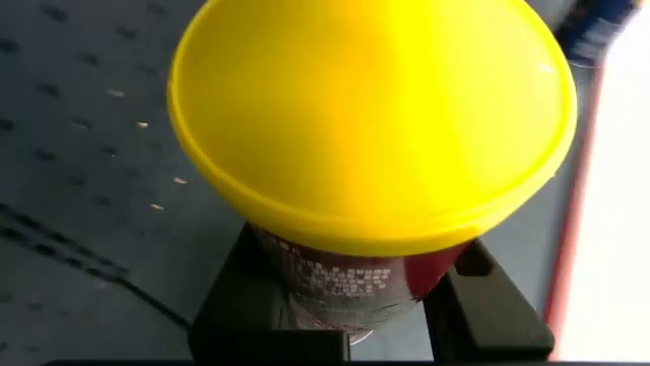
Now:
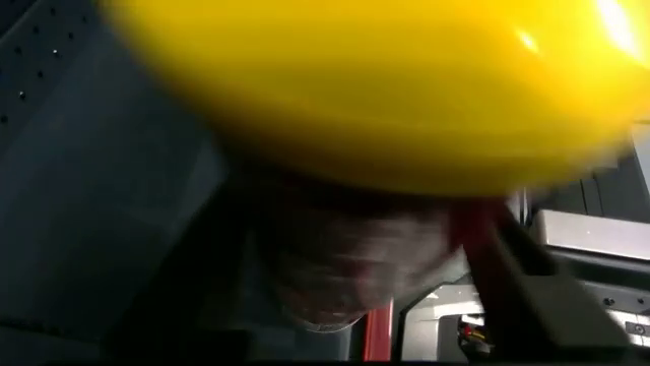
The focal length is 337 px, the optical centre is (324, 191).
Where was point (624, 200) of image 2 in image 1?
out of view
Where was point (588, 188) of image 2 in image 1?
out of view
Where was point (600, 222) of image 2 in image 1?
out of view
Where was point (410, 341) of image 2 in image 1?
out of view
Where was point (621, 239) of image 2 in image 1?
out of view
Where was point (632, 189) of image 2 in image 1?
out of view
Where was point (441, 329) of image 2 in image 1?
out of view
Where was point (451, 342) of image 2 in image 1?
out of view
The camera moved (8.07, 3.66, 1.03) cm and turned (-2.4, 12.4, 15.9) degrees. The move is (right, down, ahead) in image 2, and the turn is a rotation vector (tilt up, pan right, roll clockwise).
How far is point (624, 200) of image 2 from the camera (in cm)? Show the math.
In image 1: out of view, so can't triangulate
Depth by eye ≈ 43.9 cm
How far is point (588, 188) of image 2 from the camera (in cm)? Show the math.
In image 1: out of view, so can't triangulate
Depth by eye ≈ 45.0 cm
